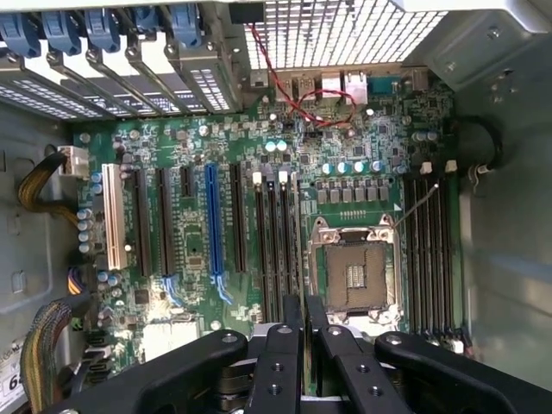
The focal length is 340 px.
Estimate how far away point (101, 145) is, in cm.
28.7
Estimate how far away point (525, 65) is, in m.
0.186
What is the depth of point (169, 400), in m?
0.084
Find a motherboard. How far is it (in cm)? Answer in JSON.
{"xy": [213, 216], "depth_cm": 28.0}
